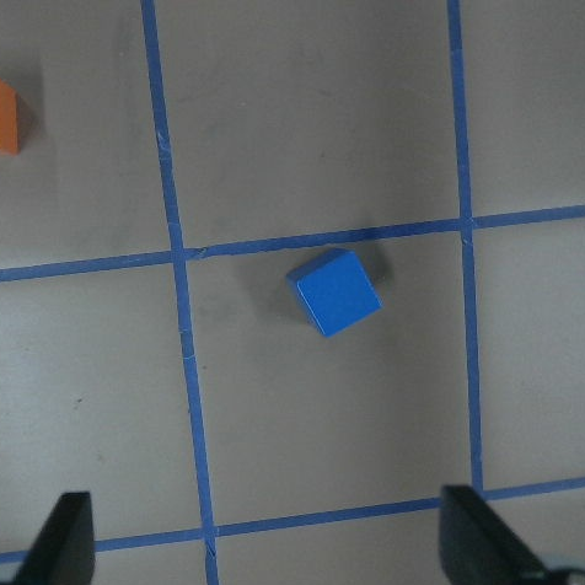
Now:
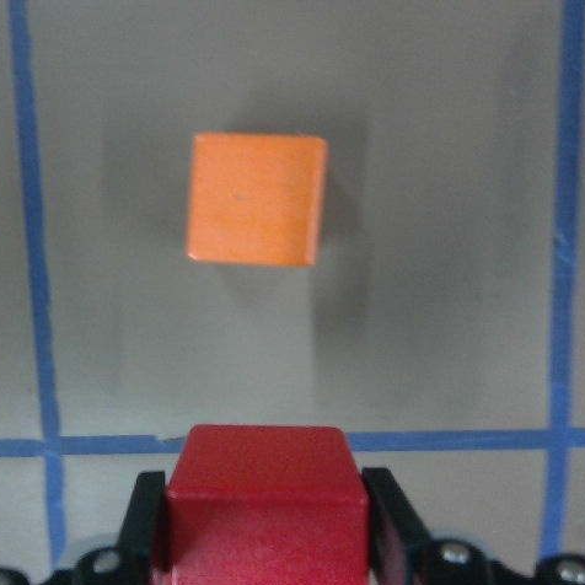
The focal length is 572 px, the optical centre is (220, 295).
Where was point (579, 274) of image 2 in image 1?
[174, 157]
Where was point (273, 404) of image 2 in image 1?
[8, 249]
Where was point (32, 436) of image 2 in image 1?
out of view
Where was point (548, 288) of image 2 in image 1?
[158, 165]
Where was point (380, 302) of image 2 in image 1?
[64, 180]
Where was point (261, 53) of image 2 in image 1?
out of view
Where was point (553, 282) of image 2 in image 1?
[161, 162]
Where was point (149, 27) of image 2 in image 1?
out of view
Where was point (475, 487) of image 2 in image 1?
[134, 289]
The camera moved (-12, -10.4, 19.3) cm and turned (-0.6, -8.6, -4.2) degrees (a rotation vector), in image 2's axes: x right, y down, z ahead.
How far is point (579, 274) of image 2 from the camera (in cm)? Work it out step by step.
Same point in image 1: (174, 157)
Lens distortion: small
Corrected for the turn = (174, 157) rotated by (0.6, 8.6, 4.2) degrees = (270, 151)
Disparity in x = 270 - 579 = -309 px
Pixels from centre = 270 - 220 = 50 px
Depth = (focal length * move right - pixels from centre * move ahead) / disparity = (572 * (-12) - 50 * 19.3) / (-309) = (-6864 - 965) / (-309) = -7829 / (-309) = 25.3 cm
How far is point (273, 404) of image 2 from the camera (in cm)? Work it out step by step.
Same point in image 1: (8, 249)
Lens distortion: small
Corrected for the turn = (8, 249) rotated by (0.6, 8.6, 4.2) degrees = (105, 233)
Disparity in y = 233 - 404 = -171 px
Pixels from centre = 233 - 295 = -62 px
Depth = (focal length * move down - pixels from centre * move ahead) / disparity = (572 * (-10.4) - (-62) * 19.3) / (-171) = (-5948.8 - (-1196.6)) / (-171) = -4752.2 / (-171) = 27.8 cm
